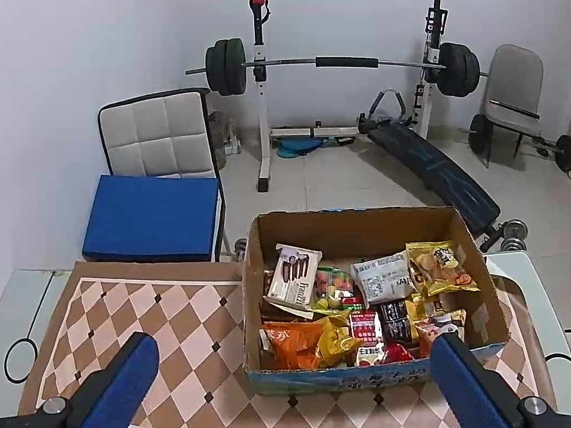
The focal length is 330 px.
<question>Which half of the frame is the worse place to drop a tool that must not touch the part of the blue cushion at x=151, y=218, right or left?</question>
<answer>left</answer>
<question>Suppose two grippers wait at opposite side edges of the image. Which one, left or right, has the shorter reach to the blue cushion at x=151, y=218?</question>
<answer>left</answer>
